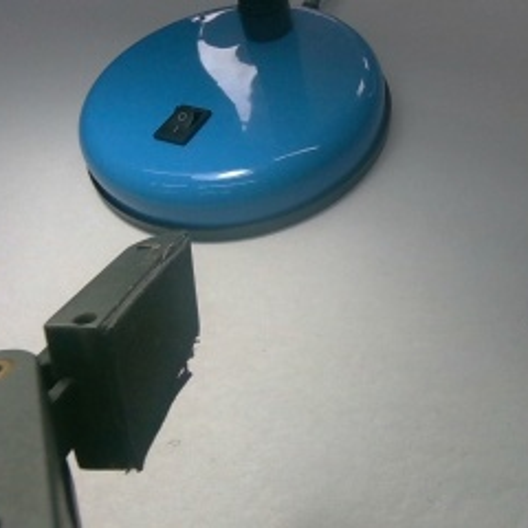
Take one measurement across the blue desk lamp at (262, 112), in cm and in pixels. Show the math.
True size ~ 12.9 cm
Edges: (89, 170), (381, 73)
Apparent size = sqrt((381 - 89)**2 + (170 - 73)**2) = 308 px
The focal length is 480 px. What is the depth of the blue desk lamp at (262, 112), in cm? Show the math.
Depth = focal length * true size / apparent size = 480 * 12.9 / 308 = 20.1 cm
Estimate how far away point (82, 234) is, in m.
0.198
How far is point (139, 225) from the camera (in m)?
0.197
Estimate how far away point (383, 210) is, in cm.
19.0
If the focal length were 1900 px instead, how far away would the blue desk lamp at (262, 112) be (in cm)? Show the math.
Depth = focal length * true size / apparent size = 1900 * 12.9 / 308 = 79.6 cm
